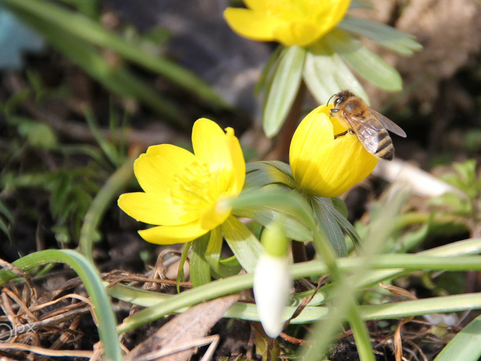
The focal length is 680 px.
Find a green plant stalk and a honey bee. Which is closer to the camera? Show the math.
Green plant stalk: pixel (79, 29), depth: about 15.0 cm
Honey bee: pixel (365, 124), depth: about 9.8 cm
Compare the depths: 9.8 < 15.0
Closer: honey bee
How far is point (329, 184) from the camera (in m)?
0.095
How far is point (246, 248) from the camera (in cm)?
9.4
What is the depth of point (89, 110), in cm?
15.5
